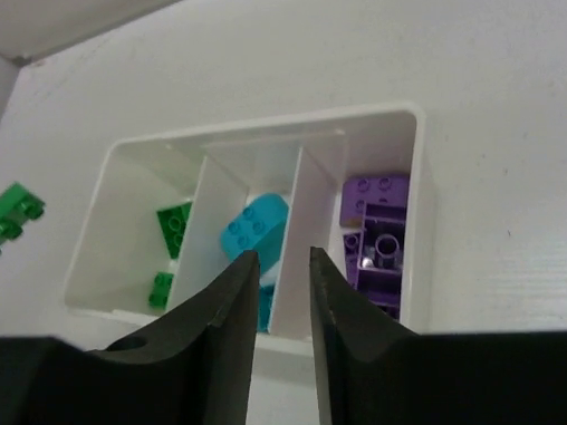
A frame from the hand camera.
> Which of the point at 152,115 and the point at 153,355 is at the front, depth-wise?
the point at 153,355
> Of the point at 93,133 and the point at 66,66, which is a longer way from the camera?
the point at 66,66
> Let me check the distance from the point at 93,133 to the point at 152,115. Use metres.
about 0.104 m
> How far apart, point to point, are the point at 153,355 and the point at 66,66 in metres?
about 0.719 m
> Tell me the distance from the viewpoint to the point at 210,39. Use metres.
about 0.509 m
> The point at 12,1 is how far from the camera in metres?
about 0.642 m
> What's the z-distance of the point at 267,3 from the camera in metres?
about 0.481 m
